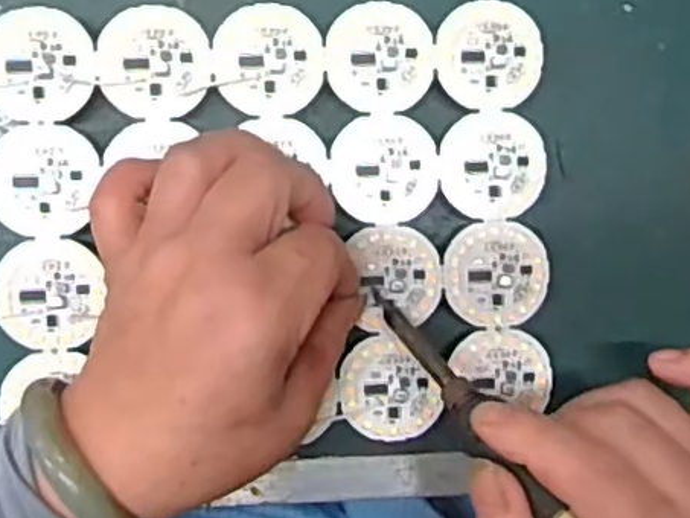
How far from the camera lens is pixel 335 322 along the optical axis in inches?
13.74

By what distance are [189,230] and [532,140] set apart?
14.9 cm

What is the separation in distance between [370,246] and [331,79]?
0.069 metres

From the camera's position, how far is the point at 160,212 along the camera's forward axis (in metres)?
0.324

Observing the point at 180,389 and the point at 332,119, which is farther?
the point at 332,119

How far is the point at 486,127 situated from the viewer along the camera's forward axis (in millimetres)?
376

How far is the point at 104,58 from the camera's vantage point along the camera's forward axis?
36.5cm

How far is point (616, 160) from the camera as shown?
0.398 m

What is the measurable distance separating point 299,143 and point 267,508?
0.200 meters

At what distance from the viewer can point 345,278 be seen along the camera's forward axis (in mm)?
344

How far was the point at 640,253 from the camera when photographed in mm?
401

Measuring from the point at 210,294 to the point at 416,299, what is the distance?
0.108 metres

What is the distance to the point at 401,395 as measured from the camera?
37.8 cm

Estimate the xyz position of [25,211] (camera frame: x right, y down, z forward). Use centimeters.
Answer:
(-12.6, -1.9, 36.6)

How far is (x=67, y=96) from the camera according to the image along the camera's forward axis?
1.199ft

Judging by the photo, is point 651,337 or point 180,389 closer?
point 180,389

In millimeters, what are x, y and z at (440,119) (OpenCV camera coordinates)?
(40, -57, 375)

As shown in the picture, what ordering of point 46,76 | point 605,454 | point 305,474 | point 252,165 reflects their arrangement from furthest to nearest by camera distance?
point 305,474 → point 46,76 → point 252,165 → point 605,454

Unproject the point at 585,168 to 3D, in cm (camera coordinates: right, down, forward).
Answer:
(10.6, -4.0, 39.7)

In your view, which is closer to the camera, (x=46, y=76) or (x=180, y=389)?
(x=180, y=389)

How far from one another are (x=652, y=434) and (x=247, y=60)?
21.0cm

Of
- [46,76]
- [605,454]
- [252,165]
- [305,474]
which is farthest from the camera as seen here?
[305,474]

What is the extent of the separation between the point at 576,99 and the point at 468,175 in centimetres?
6.4
